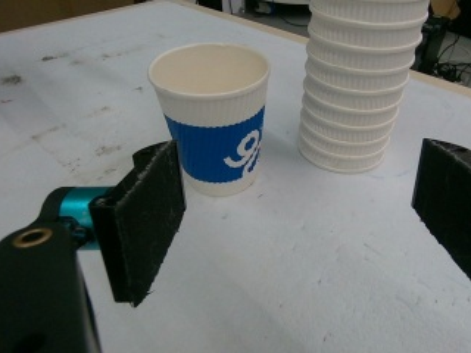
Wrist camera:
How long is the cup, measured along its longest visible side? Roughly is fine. 0.11 metres
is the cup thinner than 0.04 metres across no
